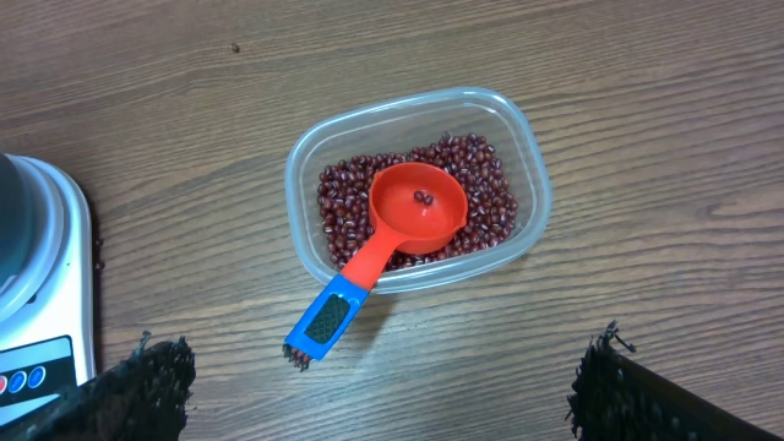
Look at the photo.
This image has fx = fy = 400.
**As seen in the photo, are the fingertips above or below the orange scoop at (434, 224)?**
Below.

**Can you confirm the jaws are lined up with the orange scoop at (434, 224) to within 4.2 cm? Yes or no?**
No.

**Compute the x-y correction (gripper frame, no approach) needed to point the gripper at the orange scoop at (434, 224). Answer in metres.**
0.031 m right, 0.048 m down.

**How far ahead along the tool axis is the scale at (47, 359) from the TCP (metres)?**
0.145 m.

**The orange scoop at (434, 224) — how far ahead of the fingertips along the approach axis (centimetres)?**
17.9 cm.

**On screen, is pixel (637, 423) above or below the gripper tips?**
Below.

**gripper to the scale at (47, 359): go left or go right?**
Left.

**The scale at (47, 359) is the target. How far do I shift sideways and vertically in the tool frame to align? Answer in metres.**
0.250 m left, 0.141 m down.

